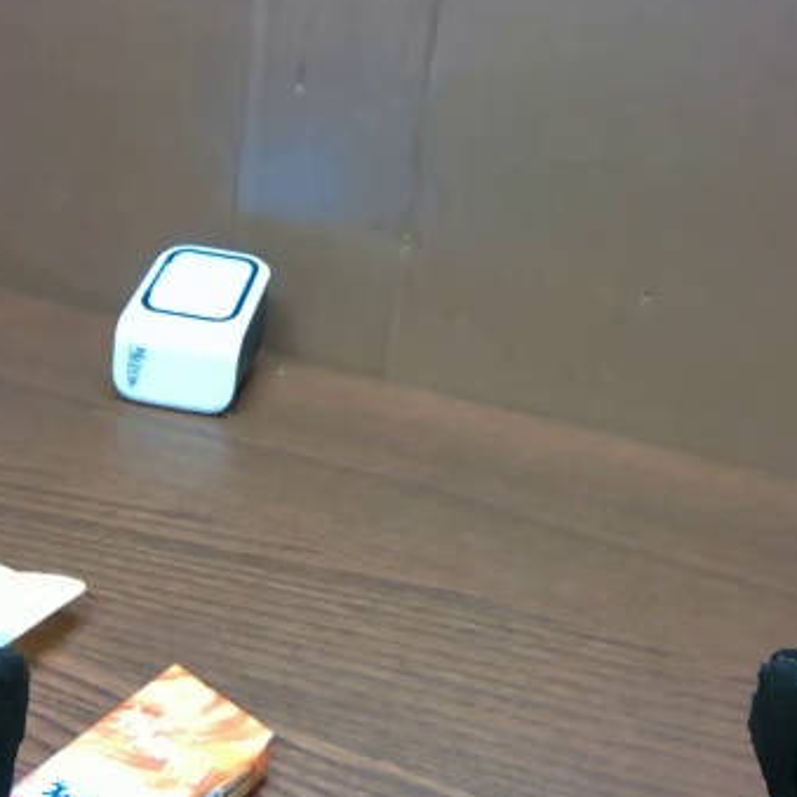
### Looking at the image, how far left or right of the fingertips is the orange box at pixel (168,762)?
7.7 cm left

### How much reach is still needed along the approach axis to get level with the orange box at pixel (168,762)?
approximately 11.2 cm

